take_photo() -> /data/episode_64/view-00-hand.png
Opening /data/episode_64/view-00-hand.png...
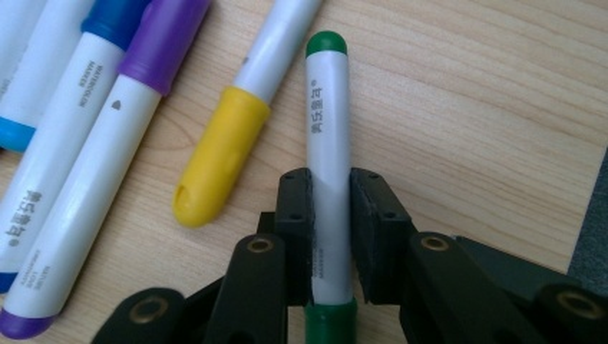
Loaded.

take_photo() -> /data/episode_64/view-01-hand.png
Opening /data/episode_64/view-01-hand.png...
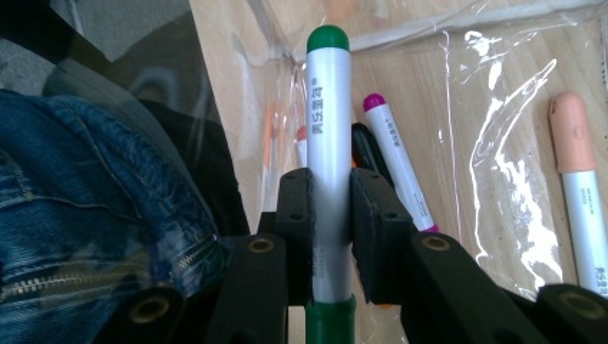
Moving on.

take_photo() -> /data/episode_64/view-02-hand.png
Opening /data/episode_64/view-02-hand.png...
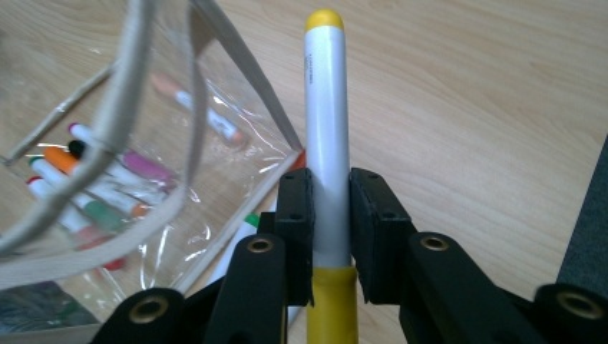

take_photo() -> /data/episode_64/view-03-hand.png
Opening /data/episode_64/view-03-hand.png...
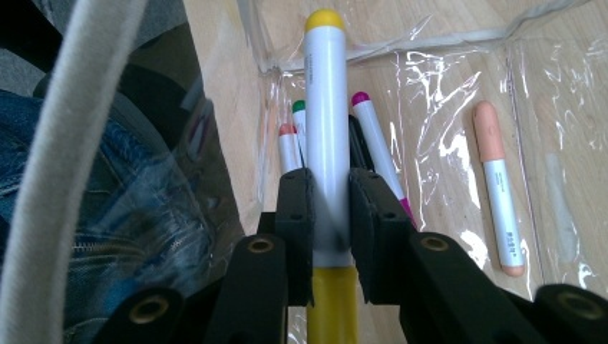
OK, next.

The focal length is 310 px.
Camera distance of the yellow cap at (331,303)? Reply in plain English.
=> In this image, the depth of the yellow cap at (331,303) is roughly 3.9 inches.
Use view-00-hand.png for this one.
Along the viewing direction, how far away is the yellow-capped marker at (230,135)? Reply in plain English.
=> Relative to the camera, the yellow-capped marker at (230,135) sits at a depth of 4.0 inches.
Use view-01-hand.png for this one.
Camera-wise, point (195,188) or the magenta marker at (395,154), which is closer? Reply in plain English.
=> Of the two, point (195,188) and the magenta marker at (395,154), the one nearest the camera is the magenta marker at (395,154).
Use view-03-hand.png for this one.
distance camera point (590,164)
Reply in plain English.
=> The image puts point (590,164) at a depth of 9.6 inches.
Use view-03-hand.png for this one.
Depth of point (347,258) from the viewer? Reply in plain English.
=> Relative to the camera, point (347,258) sits at a depth of 4.1 inches.
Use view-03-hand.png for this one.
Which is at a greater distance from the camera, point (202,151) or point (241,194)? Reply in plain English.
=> In terms of distance to the camera, between point (202,151) and point (241,194) the larger belongs to point (202,151).
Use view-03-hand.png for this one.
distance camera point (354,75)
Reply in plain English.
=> Point (354,75) lies at roughly 10.1 inches from the camera.
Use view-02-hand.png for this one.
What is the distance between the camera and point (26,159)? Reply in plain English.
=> Relative to the camera, point (26,159) sits at a depth of 12.6 inches.
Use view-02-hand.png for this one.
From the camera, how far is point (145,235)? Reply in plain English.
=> The range from the camera to point (145,235) is 5.4 inches.
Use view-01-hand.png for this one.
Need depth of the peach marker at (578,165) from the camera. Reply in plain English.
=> From where the picture was taken, the peach marker at (578,165) is about 7.0 inches away.
